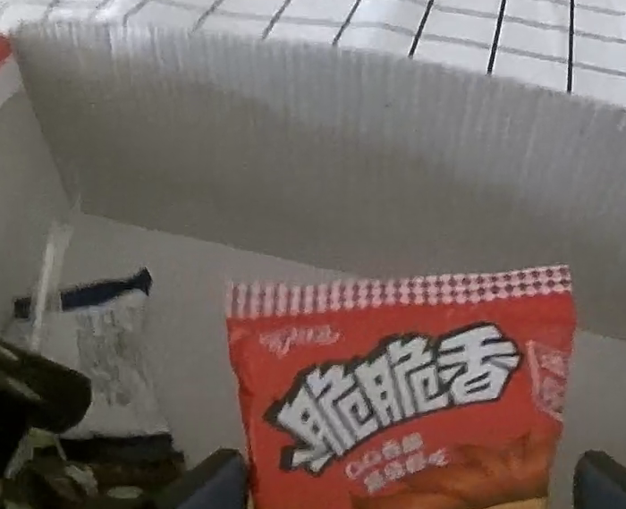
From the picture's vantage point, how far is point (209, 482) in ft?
0.378

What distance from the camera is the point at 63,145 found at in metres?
0.278

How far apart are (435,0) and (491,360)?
1.113 ft

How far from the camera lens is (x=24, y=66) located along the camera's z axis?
24.9 centimetres

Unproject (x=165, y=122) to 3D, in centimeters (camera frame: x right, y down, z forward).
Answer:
(-5.7, -5.0, 24.7)

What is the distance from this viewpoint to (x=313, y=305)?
0.149 metres

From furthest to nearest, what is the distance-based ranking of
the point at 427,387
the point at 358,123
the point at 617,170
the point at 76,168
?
the point at 76,168, the point at 358,123, the point at 617,170, the point at 427,387

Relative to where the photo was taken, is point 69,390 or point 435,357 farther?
point 69,390

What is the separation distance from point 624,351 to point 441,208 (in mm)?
96

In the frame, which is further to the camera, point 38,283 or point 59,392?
point 38,283

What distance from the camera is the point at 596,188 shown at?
198 millimetres

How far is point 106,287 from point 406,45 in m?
0.229

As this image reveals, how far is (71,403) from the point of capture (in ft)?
0.537

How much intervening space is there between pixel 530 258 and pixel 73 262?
0.200 m

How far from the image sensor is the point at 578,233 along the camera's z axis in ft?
0.703

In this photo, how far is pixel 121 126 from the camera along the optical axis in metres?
0.256

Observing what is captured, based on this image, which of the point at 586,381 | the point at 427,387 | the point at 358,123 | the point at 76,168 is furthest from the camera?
the point at 76,168

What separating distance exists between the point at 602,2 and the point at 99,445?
41.4 centimetres

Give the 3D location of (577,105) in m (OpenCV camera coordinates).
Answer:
(0.076, -0.045, 0.180)

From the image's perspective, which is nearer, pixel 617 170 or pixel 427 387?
pixel 427 387

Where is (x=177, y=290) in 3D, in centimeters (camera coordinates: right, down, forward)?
(-5.8, 1.5, 28.2)

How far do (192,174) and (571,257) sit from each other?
0.488 feet

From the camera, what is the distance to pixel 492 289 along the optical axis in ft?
0.476
